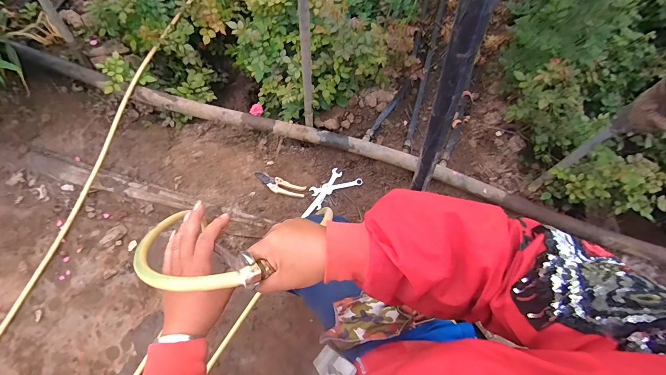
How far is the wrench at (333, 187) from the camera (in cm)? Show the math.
Opposite edges: (312, 191), (363, 182)
Actual span parallel to the image plane ≈ 17.4 cm
Apparent span = √((363 − 312)² + (191 − 182)²) = 52 px
Focal length ≈ 320 px
Depth = focal length × actual span / apparent span = 320 × 17.4 / 52 = 107.1 cm
